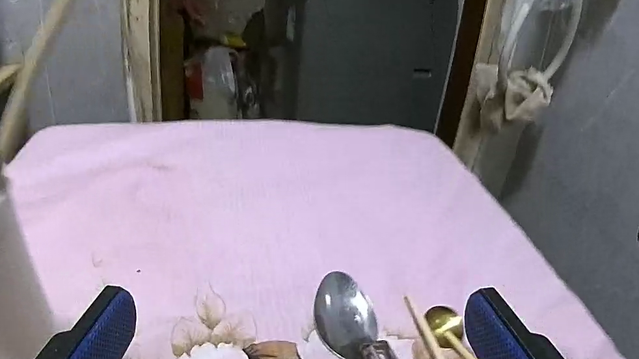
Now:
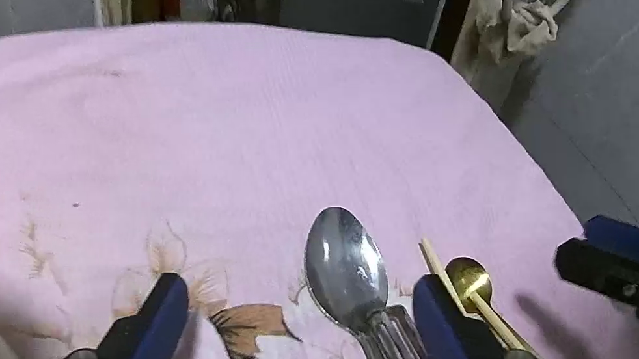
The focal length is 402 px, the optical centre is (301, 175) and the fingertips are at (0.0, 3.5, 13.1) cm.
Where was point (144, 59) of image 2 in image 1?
[183, 155]
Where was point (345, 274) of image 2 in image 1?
[344, 319]
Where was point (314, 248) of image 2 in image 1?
[320, 301]
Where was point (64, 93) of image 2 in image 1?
[122, 182]
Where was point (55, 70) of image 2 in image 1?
[110, 162]
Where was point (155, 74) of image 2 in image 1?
[193, 167]
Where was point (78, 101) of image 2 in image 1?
[133, 190]
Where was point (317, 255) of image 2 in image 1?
[322, 307]
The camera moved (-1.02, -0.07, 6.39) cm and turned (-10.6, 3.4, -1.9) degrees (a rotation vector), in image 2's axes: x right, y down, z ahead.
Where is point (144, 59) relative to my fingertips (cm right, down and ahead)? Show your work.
Match in image 1: (183, 155)
Lens distortion: too large to triangulate
Estimated depth ~ 26.3 cm
Right of the camera ~ -11.2 cm
Down from the camera ~ -8.3 cm
Offset = (right, down, depth) - fingertips = (-11.2, -8.3, 26.3) - (0.0, 3.5, 13.1) = (-11.2, -11.8, 13.2) cm
Between the fingers? no
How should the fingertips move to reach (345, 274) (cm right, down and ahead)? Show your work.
Match in image 1: (344, 319)
Lens distortion: too large to triangulate
Estimated depth ~ 16.2 cm
Right of the camera ~ 1.9 cm
Down from the camera ~ 4.1 cm
Offset = (right, down, depth) - fingertips = (1.9, 4.1, 16.2) - (0.0, 3.5, 13.1) = (1.9, 0.6, 3.1) cm
Between the fingers? no
